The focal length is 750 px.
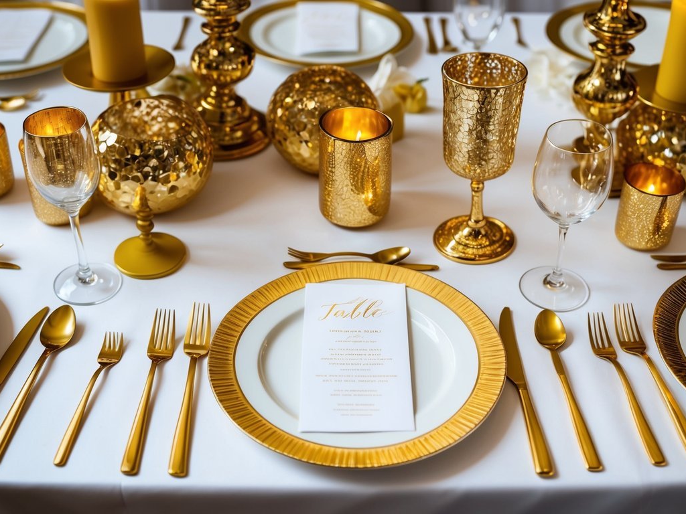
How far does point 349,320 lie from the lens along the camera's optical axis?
860 millimetres

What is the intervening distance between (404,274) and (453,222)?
0.15 meters

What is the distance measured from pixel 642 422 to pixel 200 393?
0.45 meters

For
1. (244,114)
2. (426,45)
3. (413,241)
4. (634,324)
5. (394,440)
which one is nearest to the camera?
(394,440)

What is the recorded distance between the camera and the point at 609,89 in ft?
3.50

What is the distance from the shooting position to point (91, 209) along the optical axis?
41.9 inches

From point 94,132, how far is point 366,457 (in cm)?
58

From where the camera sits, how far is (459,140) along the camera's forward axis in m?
0.91

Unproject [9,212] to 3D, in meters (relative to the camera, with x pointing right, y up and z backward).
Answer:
(-0.47, 0.06, -1.06)

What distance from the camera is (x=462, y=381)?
775 millimetres

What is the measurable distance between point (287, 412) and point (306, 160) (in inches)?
18.2

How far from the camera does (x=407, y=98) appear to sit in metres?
1.28

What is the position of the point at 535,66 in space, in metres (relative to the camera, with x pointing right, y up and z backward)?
(0.35, 0.35, -1.37)

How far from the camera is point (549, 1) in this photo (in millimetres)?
2555

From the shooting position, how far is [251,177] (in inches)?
45.1

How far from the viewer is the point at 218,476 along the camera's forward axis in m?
0.70

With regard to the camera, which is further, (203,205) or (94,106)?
(94,106)

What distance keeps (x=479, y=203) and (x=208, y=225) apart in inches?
14.7

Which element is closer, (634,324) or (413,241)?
(634,324)

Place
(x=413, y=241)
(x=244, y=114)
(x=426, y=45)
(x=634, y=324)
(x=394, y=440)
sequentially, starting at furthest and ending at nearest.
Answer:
(x=426, y=45)
(x=244, y=114)
(x=413, y=241)
(x=634, y=324)
(x=394, y=440)

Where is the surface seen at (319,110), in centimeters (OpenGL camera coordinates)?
(-3, 21, -106)

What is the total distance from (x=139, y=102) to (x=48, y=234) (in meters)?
0.22
